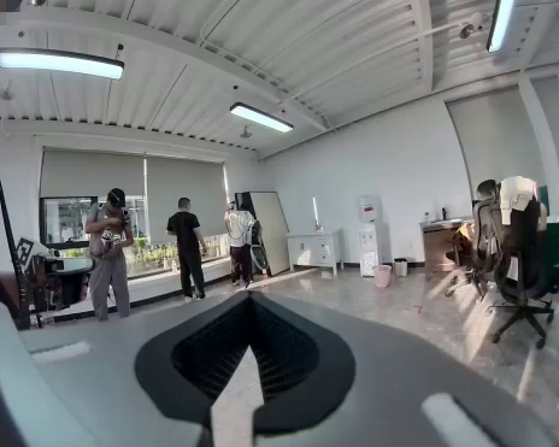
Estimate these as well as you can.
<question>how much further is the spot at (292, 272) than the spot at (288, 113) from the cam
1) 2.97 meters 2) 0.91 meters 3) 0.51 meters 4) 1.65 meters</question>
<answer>2</answer>
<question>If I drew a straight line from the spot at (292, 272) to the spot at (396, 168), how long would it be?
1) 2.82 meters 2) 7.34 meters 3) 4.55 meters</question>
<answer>1</answer>
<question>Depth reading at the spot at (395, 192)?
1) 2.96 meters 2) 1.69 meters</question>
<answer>1</answer>
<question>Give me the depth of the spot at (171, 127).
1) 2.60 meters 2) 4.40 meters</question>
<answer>1</answer>
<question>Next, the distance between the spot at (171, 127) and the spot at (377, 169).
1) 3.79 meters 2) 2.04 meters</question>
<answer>1</answer>
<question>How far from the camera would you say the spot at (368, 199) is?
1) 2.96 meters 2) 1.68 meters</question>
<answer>1</answer>
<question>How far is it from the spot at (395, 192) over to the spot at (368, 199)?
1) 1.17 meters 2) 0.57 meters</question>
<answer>2</answer>
